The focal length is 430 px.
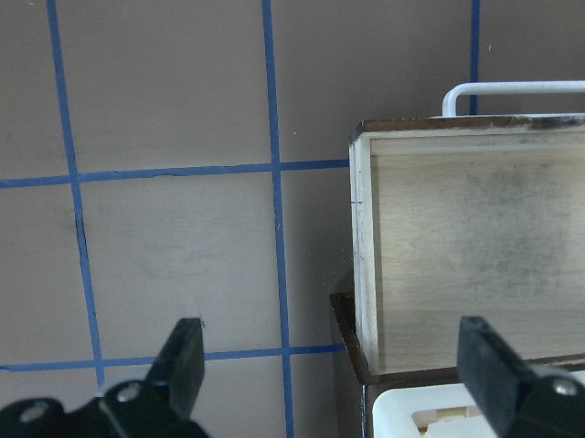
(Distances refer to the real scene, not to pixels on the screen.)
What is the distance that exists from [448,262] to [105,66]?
0.431 meters

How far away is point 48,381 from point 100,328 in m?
0.099

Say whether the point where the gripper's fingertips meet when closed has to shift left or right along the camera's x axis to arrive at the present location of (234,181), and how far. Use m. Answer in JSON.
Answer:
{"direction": "left", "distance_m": 0.090}

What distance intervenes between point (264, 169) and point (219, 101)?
9.4cm

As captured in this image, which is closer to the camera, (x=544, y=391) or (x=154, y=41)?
(x=544, y=391)

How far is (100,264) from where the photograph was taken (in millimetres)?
521

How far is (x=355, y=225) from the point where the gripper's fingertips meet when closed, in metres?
0.243

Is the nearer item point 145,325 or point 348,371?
point 348,371

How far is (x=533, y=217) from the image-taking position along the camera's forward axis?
415 mm

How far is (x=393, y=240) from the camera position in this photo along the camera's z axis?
0.411 meters

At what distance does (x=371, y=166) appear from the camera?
370mm

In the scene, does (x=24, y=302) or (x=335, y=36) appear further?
(x=24, y=302)

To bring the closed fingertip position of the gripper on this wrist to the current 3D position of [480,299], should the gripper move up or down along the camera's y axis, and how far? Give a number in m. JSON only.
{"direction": "down", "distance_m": 0.041}

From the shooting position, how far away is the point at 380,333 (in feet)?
1.353

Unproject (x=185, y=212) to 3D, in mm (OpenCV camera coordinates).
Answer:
(-138, -7, 516)

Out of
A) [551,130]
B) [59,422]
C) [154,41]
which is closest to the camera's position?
[59,422]

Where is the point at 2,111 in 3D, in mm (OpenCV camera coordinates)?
(-343, -123, 490)

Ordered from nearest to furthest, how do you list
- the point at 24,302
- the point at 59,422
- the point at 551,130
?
the point at 59,422
the point at 551,130
the point at 24,302

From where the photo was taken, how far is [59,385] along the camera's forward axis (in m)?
0.543

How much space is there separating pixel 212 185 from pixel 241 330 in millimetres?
187

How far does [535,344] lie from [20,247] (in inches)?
22.96

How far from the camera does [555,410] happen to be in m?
0.088

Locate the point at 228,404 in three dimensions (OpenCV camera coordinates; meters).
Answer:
(-0.092, 0.244, 0.556)

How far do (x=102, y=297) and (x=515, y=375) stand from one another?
51.9 cm

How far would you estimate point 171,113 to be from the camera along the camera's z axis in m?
0.497

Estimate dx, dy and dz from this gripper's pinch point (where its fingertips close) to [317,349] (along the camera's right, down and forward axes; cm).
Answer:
(1.1, 13.1, 39.0)

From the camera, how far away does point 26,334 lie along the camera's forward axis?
53.1 cm
